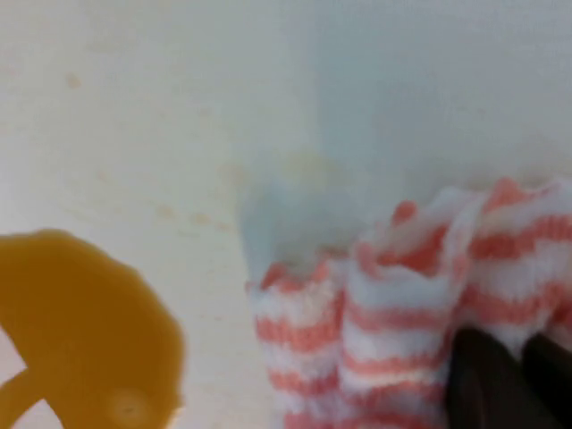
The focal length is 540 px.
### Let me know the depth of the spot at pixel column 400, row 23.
About 13.5 centimetres from the camera.

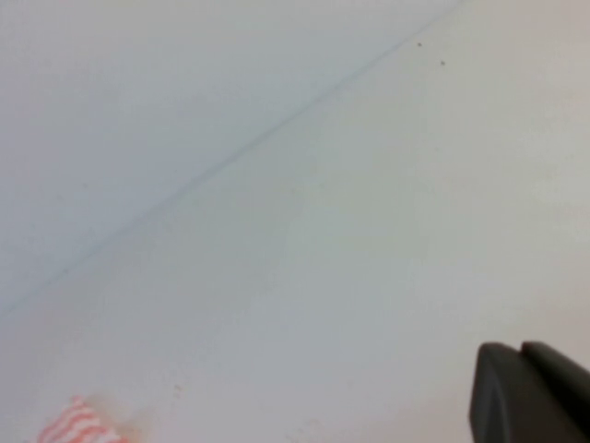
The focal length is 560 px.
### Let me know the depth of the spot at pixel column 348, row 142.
About 50.4 centimetres from the camera.

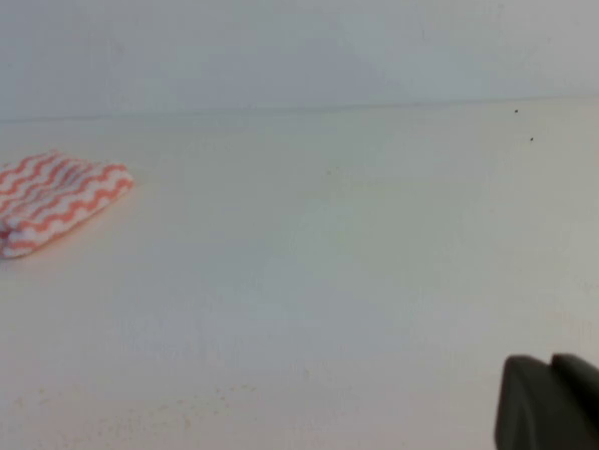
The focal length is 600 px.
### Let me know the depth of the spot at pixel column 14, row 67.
About 56.4 centimetres from the camera.

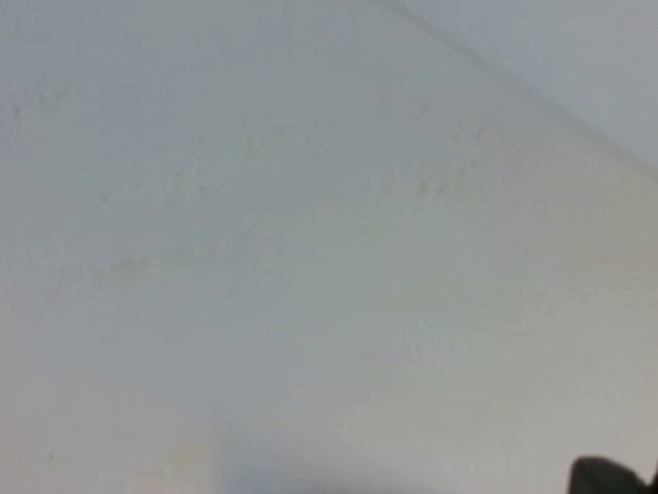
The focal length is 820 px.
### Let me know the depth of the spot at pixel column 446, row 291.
About 43.8 centimetres from the camera.

